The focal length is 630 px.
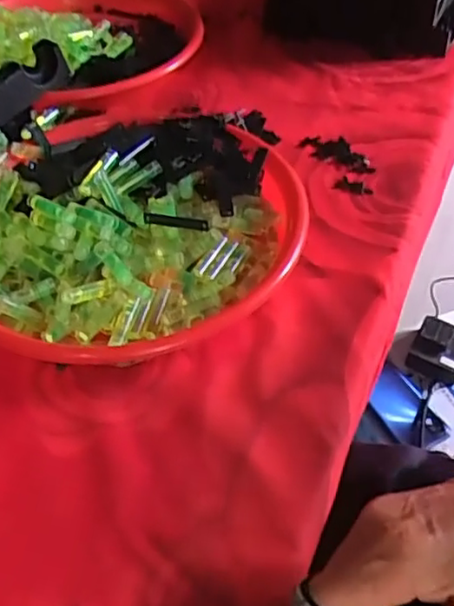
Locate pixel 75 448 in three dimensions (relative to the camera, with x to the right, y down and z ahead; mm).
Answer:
(-85, 81, 367)

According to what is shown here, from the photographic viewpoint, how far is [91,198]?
1.483 feet

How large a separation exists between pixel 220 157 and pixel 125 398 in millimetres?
211

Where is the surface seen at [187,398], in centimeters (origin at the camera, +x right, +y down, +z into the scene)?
(-2.3, 5.6, 38.0)

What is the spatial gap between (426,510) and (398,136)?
38.0 centimetres

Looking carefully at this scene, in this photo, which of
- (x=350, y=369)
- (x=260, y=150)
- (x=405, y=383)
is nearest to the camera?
(x=350, y=369)

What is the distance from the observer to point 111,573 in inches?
12.62

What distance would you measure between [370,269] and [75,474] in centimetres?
23.6

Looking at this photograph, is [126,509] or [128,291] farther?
[128,291]

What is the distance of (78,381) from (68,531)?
9.1cm

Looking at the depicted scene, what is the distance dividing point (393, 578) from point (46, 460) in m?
0.21

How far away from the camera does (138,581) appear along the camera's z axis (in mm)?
318

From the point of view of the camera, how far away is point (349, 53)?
24.89 inches

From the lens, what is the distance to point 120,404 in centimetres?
38.2

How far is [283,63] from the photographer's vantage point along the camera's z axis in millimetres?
630

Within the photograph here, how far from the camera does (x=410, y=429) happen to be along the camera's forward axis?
77.4cm

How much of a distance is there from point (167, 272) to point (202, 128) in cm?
13.6

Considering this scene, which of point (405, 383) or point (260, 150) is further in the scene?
point (405, 383)

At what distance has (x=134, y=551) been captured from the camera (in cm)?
32.6

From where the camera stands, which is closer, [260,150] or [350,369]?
[350,369]

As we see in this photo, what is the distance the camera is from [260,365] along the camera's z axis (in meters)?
0.39

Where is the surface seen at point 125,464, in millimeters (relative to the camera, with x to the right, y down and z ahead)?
(-55, 88, 358)

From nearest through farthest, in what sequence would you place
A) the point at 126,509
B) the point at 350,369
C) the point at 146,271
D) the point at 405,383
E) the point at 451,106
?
1. the point at 126,509
2. the point at 350,369
3. the point at 146,271
4. the point at 451,106
5. the point at 405,383
